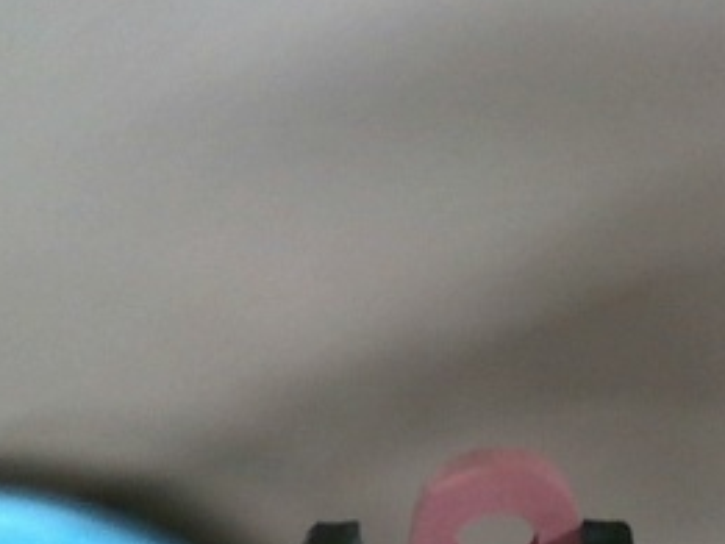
**Question:** In this picture, how far from the camera is the surface at [595, 381]? Measure in cm.
**Answer:** Its depth is about 25.6 centimeters.

**Question:** Find out if the surface at [568, 495] is farther than 30 centimeters from the camera
**Answer:** no

**Question:** Quick check: how far is the surface at [568, 495] from the surface at [81, 445]? Measure in cm.
**Answer:** Around 15.5 centimeters, point to point.

